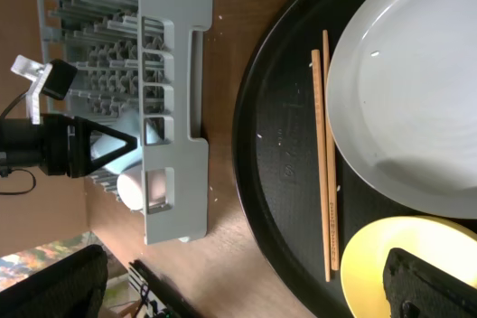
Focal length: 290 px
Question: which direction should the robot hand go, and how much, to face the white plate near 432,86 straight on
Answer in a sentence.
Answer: Shift 5.7 inches to the right and 1.0 inches up.

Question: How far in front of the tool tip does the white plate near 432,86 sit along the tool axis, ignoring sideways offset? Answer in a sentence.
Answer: It's 6.2 inches.

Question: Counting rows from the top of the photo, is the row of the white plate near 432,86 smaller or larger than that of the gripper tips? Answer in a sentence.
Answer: The row number is smaller for the white plate near 432,86.

